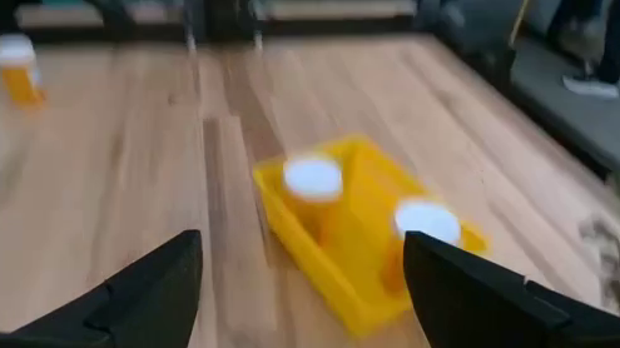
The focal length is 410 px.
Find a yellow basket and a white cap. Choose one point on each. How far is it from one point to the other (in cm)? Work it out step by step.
Yellow basket: pixel (381, 175), depth ~ 35.3 cm
White cap: pixel (422, 217), depth ~ 28.1 cm
Offset across the image ~ 3.0 cm
Depth offset = 35.3 - 28.1 = 7.2 cm
Total distance = sqrt(offset across the image**2 + depth offset**2) = sqrt(3.0**2 + 7.2**2) = 7.8 cm
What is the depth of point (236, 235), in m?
0.353
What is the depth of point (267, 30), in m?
0.683
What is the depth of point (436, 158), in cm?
44.8
